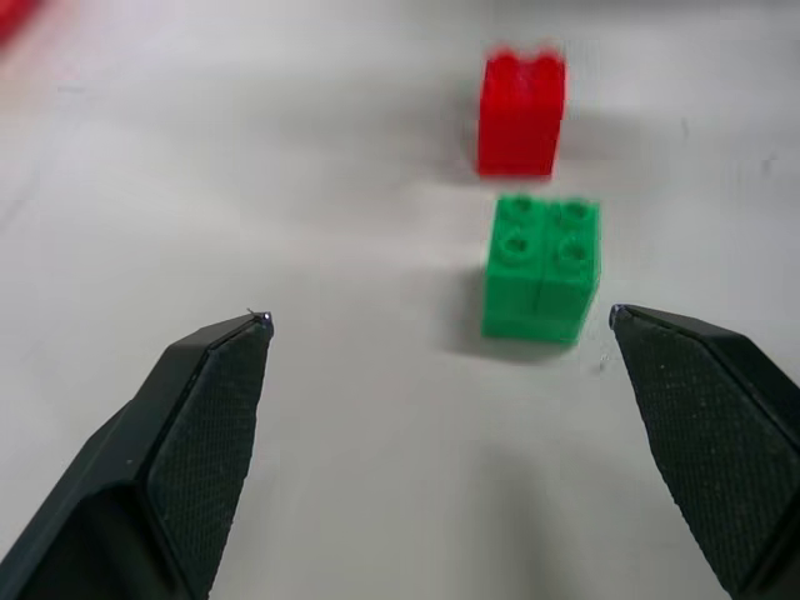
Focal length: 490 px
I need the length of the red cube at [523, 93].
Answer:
43 mm.
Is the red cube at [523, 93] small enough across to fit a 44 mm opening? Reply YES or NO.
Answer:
YES.
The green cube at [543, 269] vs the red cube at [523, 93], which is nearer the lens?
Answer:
The green cube.
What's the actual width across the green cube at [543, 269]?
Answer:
30 mm.
